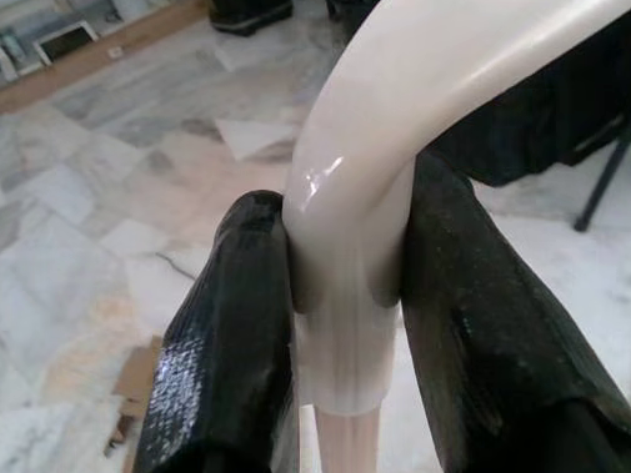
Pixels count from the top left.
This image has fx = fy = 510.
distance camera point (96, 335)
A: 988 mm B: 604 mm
A: 988 mm
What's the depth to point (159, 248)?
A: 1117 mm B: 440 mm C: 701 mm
A: 1117 mm
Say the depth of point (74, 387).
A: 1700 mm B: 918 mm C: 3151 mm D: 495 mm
B: 918 mm
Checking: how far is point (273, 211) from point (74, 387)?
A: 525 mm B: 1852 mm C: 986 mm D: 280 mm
C: 986 mm
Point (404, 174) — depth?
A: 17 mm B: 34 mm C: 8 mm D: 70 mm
D: 70 mm
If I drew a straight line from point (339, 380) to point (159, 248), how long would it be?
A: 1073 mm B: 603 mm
A: 1073 mm
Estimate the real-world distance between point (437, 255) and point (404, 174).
12 mm
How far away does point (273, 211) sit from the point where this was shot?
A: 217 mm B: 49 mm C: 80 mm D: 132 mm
C: 80 mm
